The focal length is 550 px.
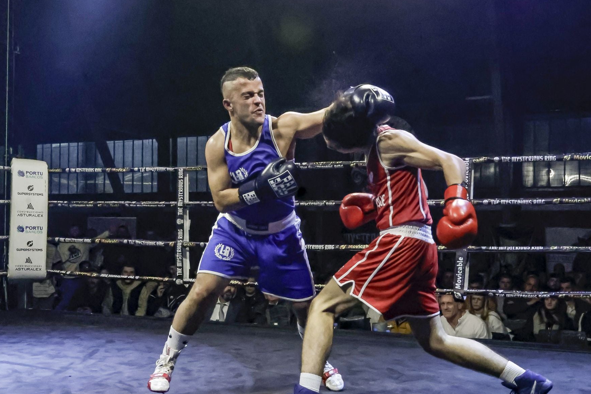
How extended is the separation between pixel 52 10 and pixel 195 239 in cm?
365

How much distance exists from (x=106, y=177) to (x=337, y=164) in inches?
290

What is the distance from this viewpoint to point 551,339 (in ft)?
12.5

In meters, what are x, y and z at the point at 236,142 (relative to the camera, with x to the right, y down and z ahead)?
(-0.22, -0.21, 2.09)

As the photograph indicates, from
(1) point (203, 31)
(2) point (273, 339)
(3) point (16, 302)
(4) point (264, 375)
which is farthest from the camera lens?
(1) point (203, 31)

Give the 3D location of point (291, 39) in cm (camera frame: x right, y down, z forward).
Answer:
(-5, -208, 724)

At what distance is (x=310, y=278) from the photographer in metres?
2.09

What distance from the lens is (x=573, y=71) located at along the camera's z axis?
6692 mm

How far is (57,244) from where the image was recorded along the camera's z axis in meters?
5.79

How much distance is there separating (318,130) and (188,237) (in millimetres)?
1520

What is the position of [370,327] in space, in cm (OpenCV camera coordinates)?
(57, 100, 420)

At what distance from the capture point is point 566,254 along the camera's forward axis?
577 centimetres

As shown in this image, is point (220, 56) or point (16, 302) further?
point (220, 56)

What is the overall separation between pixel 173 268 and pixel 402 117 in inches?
162

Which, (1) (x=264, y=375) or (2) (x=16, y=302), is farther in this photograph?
(2) (x=16, y=302)

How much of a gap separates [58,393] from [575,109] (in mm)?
6743

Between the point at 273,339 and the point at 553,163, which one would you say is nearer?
the point at 273,339

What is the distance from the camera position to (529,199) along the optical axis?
2.70 metres

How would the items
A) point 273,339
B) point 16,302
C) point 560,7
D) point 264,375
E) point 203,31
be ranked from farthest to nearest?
point 203,31
point 560,7
point 16,302
point 273,339
point 264,375

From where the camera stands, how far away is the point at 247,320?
4281 mm

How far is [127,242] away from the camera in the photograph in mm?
3380

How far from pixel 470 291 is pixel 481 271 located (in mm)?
2806

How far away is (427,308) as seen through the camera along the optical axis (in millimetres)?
1647
